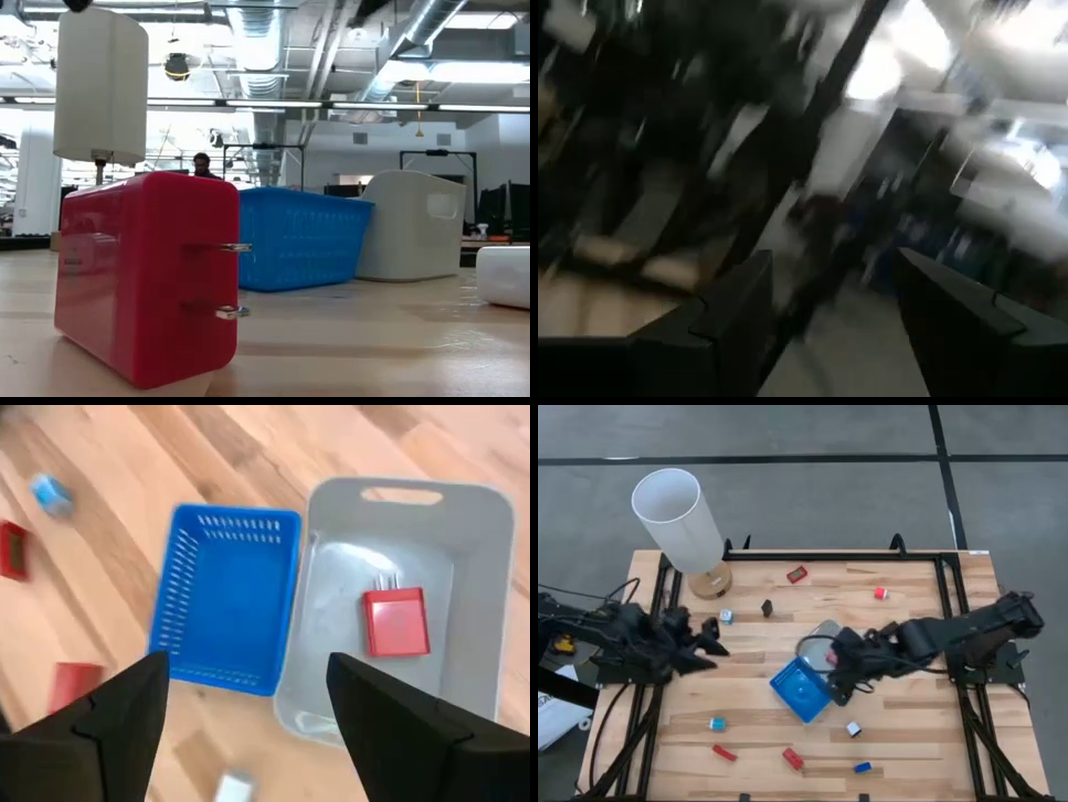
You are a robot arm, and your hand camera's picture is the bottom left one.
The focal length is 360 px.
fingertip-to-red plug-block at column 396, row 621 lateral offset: Right 138 mm.
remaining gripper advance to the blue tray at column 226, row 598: 241 mm.
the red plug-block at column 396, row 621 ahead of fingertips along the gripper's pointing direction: 174 mm.
